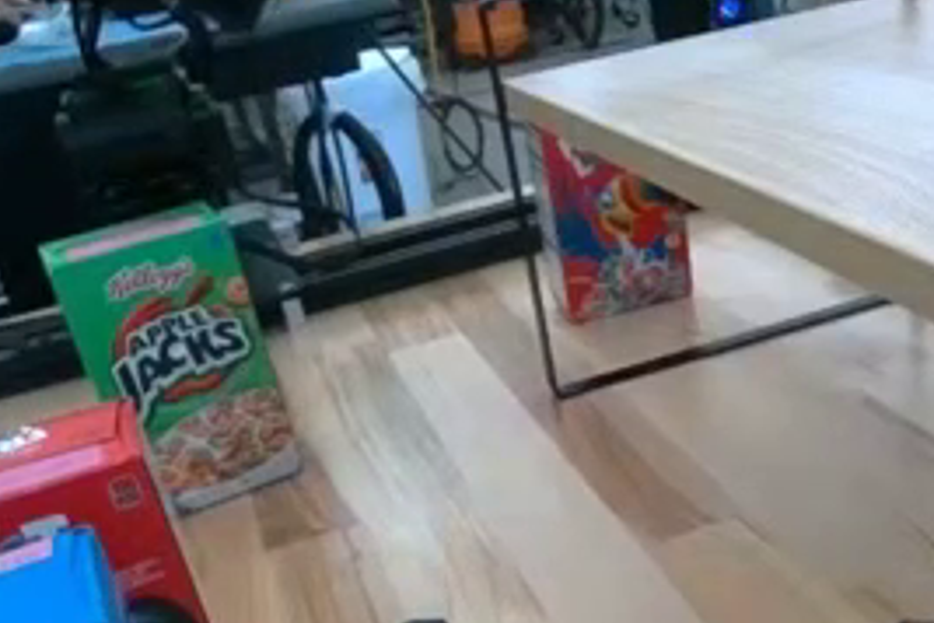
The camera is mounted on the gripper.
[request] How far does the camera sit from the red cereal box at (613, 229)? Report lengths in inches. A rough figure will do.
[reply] 24 inches
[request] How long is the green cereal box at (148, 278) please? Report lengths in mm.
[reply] 121 millimeters
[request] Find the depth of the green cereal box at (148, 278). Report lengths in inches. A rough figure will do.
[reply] 18 inches
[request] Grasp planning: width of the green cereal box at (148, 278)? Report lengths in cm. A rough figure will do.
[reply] 7 centimeters
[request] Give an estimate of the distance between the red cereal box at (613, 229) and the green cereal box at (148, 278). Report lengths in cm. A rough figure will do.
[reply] 26 centimeters
